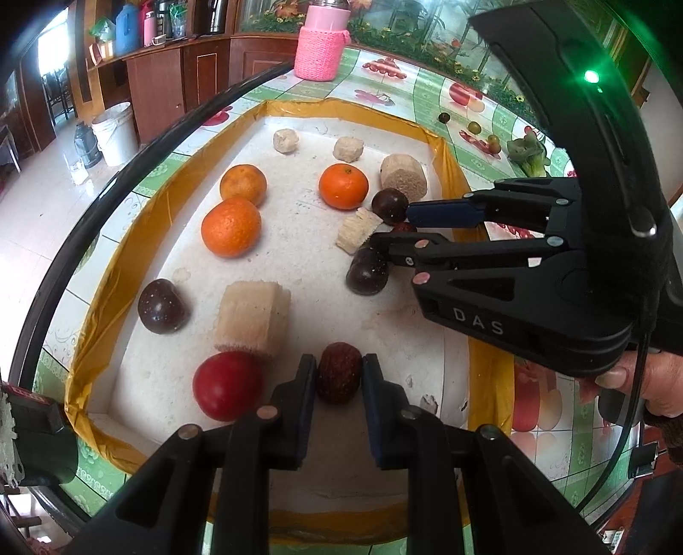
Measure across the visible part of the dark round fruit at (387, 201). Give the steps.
Physical span ≈ 2.7 cm
Opposite edges: (378, 192), (405, 219)
Span in the image = √((405 − 378)² + (219 − 192)²) = 38 px
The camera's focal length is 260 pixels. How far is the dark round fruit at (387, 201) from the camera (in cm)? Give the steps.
Distance = focal length × physical span / span in the image = 260 × 2.7 / 38 = 18.5 cm
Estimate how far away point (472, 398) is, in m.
0.11
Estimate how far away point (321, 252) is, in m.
0.17
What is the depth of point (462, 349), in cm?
13.3
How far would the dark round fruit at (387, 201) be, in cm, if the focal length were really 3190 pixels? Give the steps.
Distance = focal length × physical span / span in the image = 3190 × 2.7 / 38 = 226.7 cm
